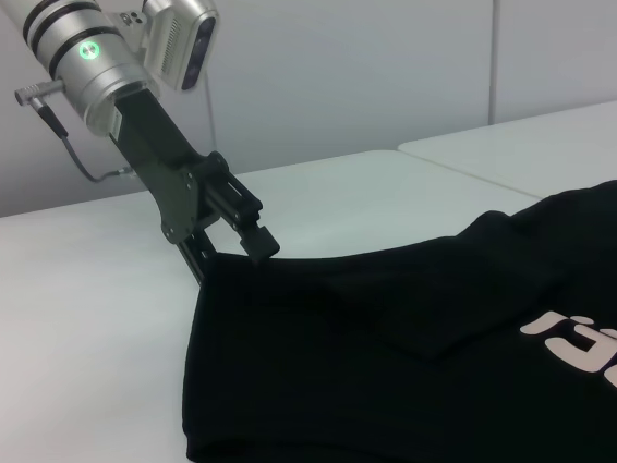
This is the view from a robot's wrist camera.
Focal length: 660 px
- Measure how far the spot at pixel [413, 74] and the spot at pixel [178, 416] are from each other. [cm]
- 68.3 cm.
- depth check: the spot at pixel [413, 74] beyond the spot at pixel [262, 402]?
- Yes.
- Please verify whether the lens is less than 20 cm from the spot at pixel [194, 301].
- No.
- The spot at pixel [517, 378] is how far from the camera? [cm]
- 35.8 cm.
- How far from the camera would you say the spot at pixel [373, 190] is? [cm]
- 71.9 cm.
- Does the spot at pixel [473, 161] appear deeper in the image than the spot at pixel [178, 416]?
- Yes.
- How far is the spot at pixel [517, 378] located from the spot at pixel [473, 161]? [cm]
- 47.1 cm.
